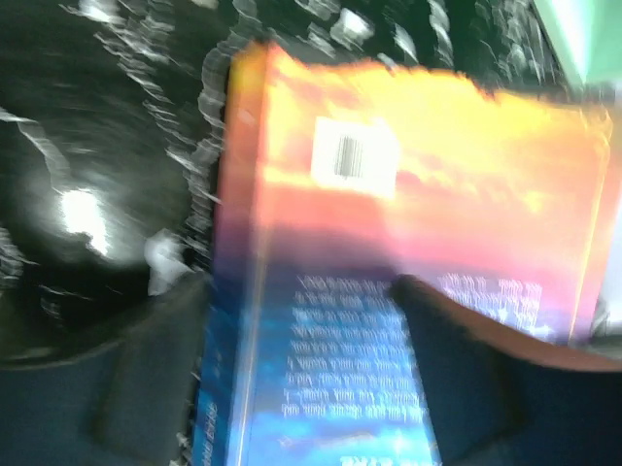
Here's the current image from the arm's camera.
Input: From the camera, how far is the back cover near x=408, y=174 in mm? Just the number.
Output: 139
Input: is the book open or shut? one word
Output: Shut
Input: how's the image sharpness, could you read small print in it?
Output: The image is blurry, so small print can't be read.
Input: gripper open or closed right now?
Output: The gripper is open, with a clear gap between its jaws.
